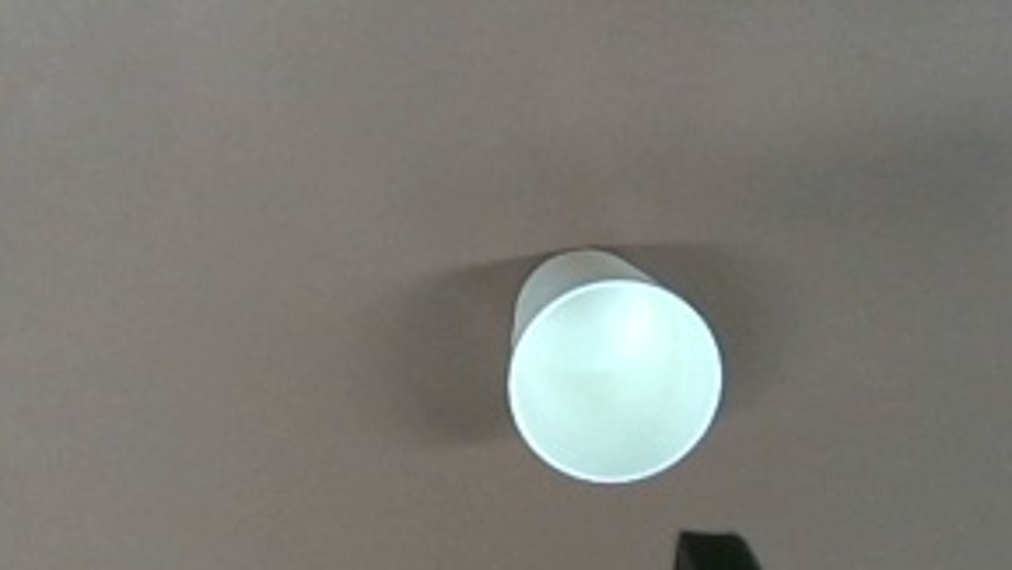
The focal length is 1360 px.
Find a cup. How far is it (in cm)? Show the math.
Position in the image: (614, 365)
Edges: (604, 479), (628, 263)
Apparent size = √((628 - 604)² + (479 - 263)²) = 217 px
Physical size ≈ 8.1 cm
Distance from the camera = focal length · physical size / apparent size = 1360 · 8.1 / 217 = 50.8 cm
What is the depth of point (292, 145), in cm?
56.5
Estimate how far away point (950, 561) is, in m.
0.584
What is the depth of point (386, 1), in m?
0.556
